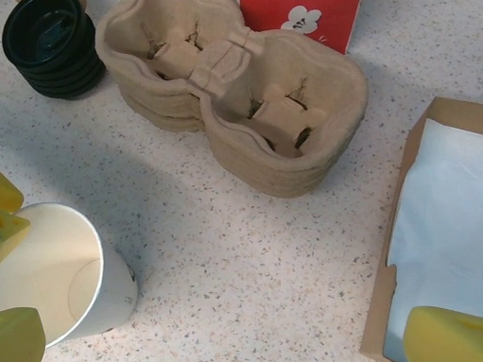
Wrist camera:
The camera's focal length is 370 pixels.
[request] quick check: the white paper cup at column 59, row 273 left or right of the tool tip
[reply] Left
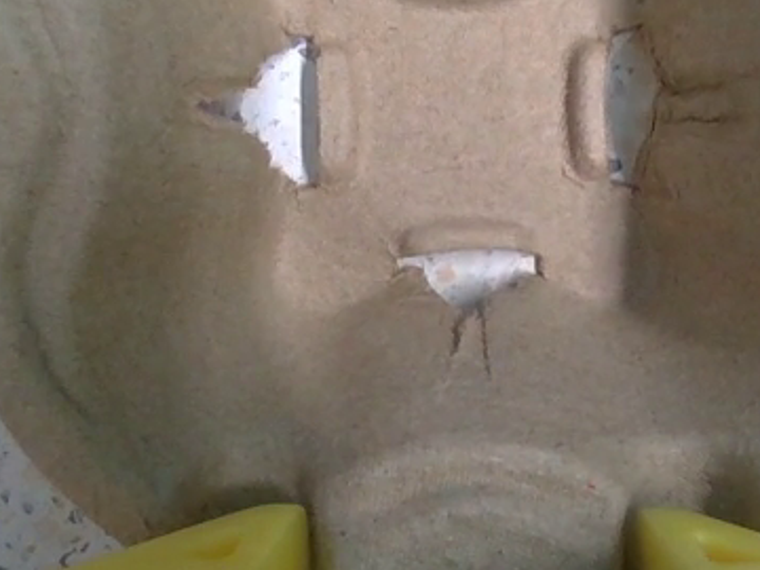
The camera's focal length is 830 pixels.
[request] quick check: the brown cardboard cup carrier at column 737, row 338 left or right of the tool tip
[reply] Right
